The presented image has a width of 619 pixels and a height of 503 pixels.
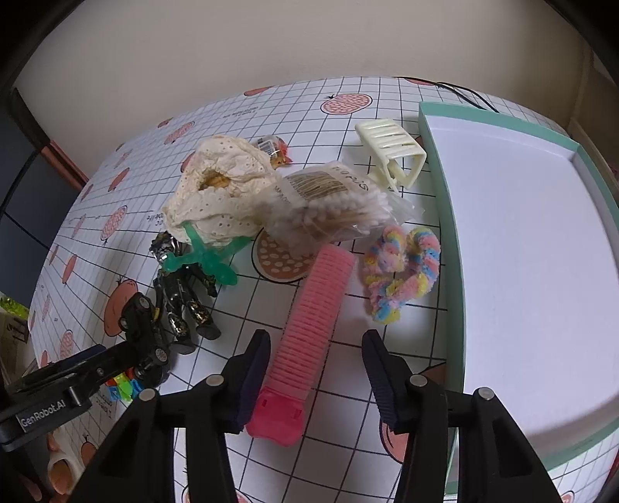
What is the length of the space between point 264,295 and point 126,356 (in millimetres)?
109

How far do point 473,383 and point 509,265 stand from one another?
8.0 centimetres

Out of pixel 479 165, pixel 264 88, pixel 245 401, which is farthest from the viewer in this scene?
pixel 264 88

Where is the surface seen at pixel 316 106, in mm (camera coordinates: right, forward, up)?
(3, 254, 216)

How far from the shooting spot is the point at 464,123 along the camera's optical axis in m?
0.17

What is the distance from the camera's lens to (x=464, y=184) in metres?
0.15

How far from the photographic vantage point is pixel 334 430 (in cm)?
10.8

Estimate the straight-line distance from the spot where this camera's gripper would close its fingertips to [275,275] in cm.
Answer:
5.2

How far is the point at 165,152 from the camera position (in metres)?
0.32

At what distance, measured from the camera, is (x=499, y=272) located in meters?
0.12

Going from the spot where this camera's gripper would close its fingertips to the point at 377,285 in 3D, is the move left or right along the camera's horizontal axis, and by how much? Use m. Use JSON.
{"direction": "right", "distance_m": 0.032}

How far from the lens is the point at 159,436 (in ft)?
0.16

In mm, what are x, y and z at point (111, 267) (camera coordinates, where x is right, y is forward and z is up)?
(-255, 218, 7)

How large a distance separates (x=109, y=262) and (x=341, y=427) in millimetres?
319

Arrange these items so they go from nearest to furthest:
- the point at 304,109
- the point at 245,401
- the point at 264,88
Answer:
the point at 245,401 < the point at 304,109 < the point at 264,88

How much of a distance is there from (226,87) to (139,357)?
56.5 cm

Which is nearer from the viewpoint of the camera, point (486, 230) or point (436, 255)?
point (436, 255)

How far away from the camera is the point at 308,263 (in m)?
0.15

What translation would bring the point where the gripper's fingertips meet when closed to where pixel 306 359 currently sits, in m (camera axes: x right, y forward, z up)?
(-0.005, -0.022, -0.004)

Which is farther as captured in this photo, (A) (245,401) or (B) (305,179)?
(B) (305,179)

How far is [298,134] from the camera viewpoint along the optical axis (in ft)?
0.75

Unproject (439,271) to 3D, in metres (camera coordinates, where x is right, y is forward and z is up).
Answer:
(0.077, 0.132, 0.001)

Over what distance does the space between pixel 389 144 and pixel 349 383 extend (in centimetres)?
14.2

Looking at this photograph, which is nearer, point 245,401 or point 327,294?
point 245,401

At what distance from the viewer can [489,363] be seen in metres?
0.10

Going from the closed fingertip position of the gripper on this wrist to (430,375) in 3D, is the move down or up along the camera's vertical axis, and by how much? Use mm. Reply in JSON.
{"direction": "down", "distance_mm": 19}

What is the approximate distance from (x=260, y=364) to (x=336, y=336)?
5.2 centimetres
